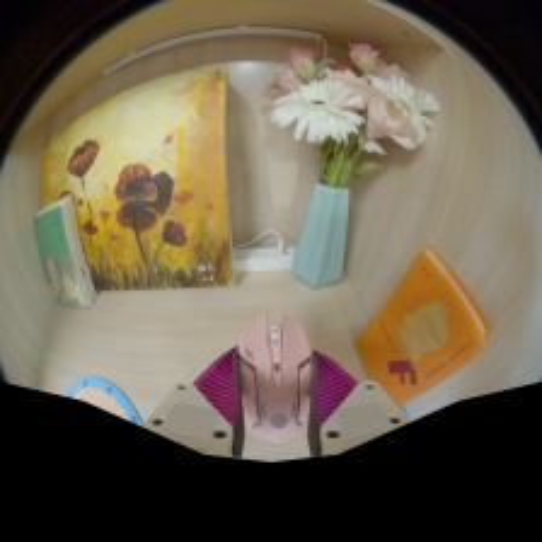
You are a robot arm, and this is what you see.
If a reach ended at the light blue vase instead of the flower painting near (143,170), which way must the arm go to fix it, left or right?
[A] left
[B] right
A
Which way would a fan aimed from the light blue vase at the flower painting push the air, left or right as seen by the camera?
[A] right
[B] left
B
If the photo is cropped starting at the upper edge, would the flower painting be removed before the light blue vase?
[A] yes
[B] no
A
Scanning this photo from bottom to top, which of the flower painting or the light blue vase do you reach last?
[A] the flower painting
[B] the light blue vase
A
